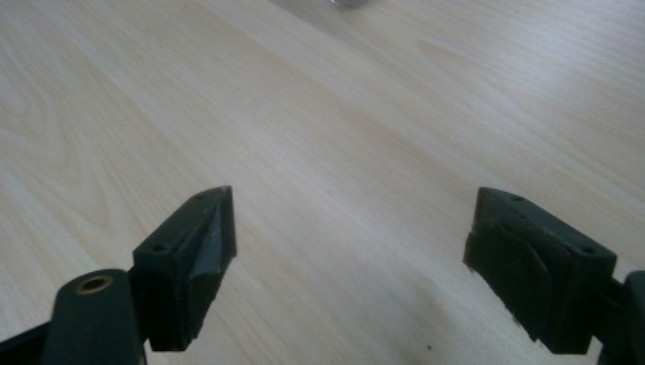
1. Give me the range from the camera to the surface at <502, 209>.
1: 5 cm
2: 8 cm
3: 3 cm
4: 14 cm
2
2. Give me the range from the camera to the surface at <378, 215>.
1: 9 cm
2: 15 cm
2
3. Give me the range from the camera to the surface at <528, 46>.
1: 7 cm
2: 20 cm
3: 12 cm
4: 33 cm
2
4. Give me the range from the camera to the surface at <99, 181>.
1: 8 cm
2: 16 cm
2
5. Give me the range from the camera to the surface at <146, 43>.
1: 21 cm
2: 39 cm
1
6. Give me the range from the camera to the surface at <385, 336>.
1: 12 cm
2: 48 cm
3: 24 cm
1
7. What's the z-distance of the surface at <461, 286> from the camera?
1: 9 cm
2: 13 cm
2
8. Compute the norm of the vector from the surface at <99, 181> to the surface at <378, 215>.
1: 14 cm
2: 7 cm
1
